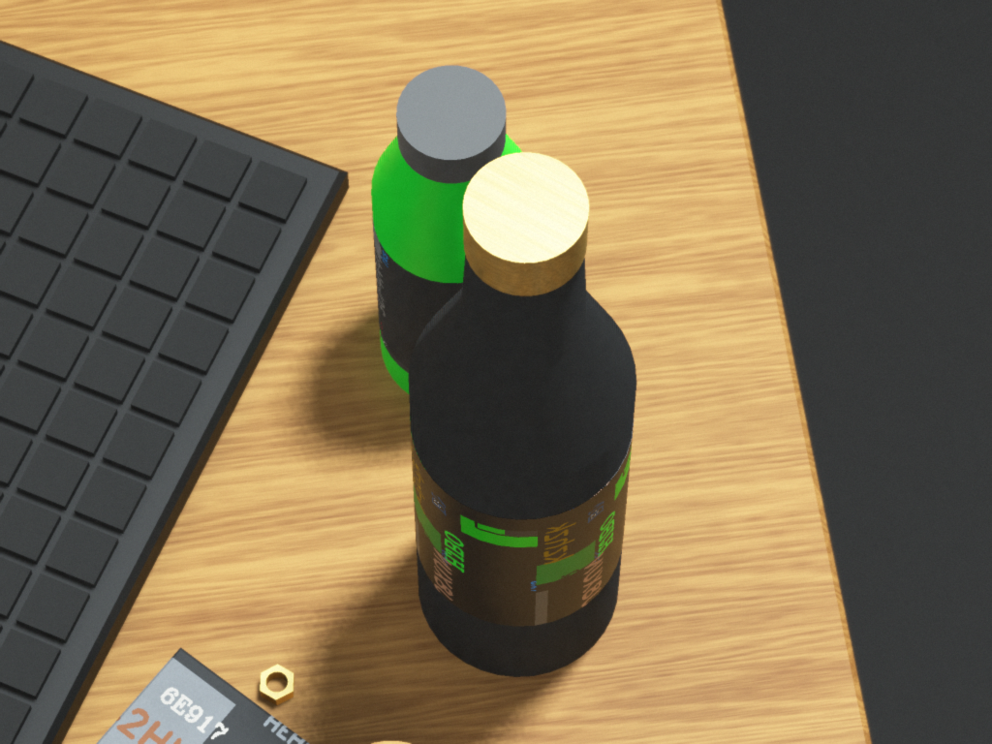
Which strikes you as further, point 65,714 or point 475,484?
point 65,714

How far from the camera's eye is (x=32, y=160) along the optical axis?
1063mm

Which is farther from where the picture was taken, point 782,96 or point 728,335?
point 782,96

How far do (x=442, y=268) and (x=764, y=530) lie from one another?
0.14 m

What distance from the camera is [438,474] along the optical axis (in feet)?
2.95

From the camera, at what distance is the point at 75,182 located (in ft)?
3.48

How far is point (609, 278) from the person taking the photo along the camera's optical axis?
106.4 cm

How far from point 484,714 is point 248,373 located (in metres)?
0.13

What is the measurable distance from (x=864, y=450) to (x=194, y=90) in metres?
0.85

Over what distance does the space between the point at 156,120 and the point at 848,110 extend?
96.3 centimetres

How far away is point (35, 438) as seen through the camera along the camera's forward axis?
1024mm

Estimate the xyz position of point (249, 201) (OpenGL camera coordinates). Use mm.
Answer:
(-76, 53, -1057)

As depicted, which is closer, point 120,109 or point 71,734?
point 71,734

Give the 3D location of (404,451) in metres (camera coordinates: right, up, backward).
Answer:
(-0.028, -0.024, -1.038)

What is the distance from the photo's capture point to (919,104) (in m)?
1.98

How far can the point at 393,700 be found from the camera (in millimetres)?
1002

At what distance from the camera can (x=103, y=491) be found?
1013 mm
